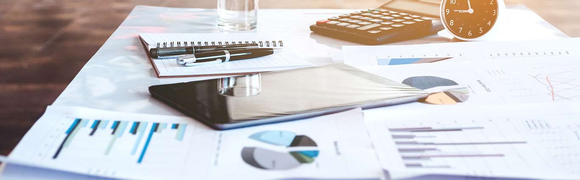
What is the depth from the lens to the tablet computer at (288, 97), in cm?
54.5
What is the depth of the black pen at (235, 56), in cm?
70.6
